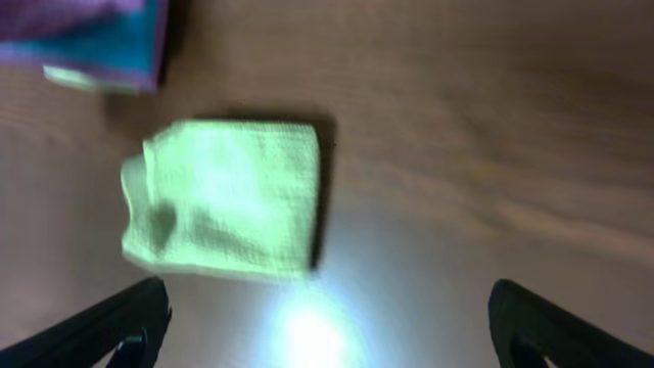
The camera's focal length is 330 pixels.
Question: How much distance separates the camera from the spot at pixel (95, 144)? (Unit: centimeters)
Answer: 36.4 centimeters

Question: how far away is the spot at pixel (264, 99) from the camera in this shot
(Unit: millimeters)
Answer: 294 millimeters

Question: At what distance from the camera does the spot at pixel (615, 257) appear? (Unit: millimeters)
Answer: 201 millimeters

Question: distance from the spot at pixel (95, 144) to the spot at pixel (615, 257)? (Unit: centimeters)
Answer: 47.0 centimeters

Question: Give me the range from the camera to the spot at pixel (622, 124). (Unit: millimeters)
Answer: 204 millimeters

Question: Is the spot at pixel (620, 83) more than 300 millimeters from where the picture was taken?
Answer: No

